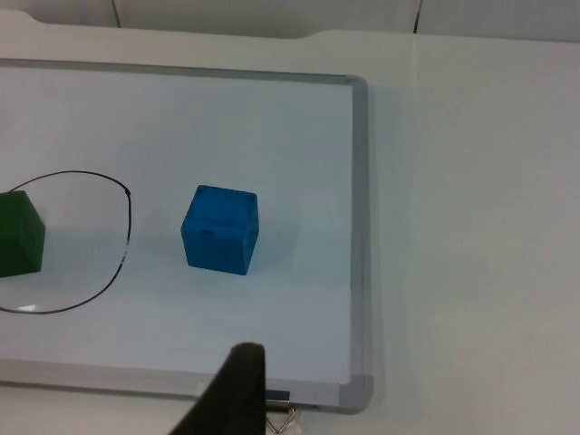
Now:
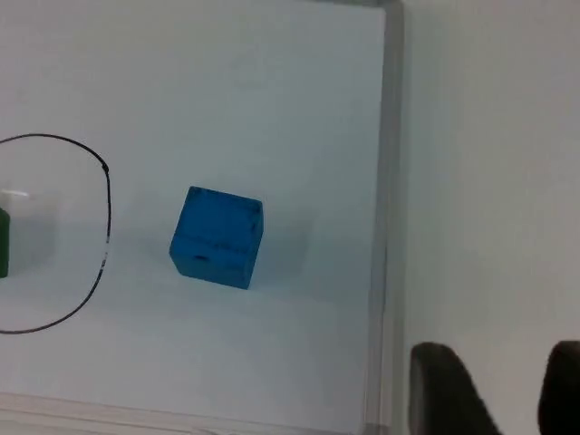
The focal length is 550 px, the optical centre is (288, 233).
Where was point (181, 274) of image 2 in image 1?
[190, 264]
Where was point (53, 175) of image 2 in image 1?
[83, 199]
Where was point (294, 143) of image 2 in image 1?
[282, 172]
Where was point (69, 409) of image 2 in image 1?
[88, 371]
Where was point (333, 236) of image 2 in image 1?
[317, 235]
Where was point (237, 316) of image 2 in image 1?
[237, 295]
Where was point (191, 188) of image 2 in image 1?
[199, 186]
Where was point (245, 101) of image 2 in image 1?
[242, 146]
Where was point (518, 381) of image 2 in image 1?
[484, 338]
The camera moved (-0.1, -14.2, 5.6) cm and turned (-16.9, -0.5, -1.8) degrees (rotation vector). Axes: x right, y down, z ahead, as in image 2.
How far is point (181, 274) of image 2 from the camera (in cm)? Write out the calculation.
In image 1: (190, 264)
Lens distortion: small
Corrected for the turn = (190, 264) rotated by (16.9, 0.5, 1.8) degrees = (194, 96)
Disparity in y = 96 - 274 = -178 px
Pixels from centre = 96 - 233 = -137 px
Depth = (focal length * move down - pixels from centre * move ahead) / disparity = (550 * (-14.2) - (-137) * 5.6) / (-178) = (-7810 - (-767.2)) / (-178) = -7042.8 / (-178) = 39.6 cm
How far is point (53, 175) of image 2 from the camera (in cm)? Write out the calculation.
In image 1: (83, 199)
Lens distortion: small
Corrected for the turn = (83, 199) rotated by (16.9, 0.5, 1.8) degrees = (79, 21)
Disparity in y = 21 - 175 = -154 px
Pixels from centre = 21 - 233 = -212 px
Depth = (focal length * move down - pixels from centre * move ahead) / disparity = (550 * (-14.2) - (-212) * 5.6) / (-154) = (-7810 - (-1187.2)) / (-154) = -6622.8 / (-154) = 43.0 cm
